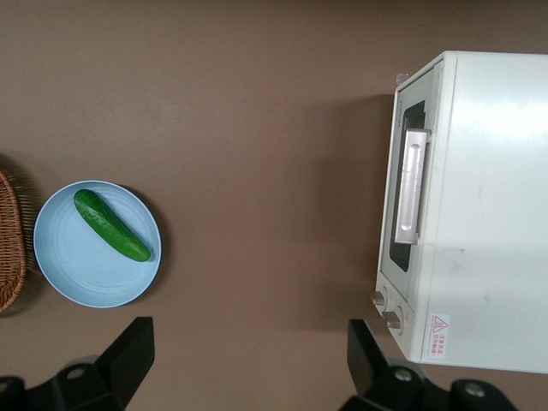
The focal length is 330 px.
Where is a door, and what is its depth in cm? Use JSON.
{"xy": [402, 224], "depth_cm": 39.3}
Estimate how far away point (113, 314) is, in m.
0.610
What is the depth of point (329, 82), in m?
0.552
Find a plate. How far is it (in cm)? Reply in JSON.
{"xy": [77, 265], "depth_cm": 59.1}
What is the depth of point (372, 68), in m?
0.548
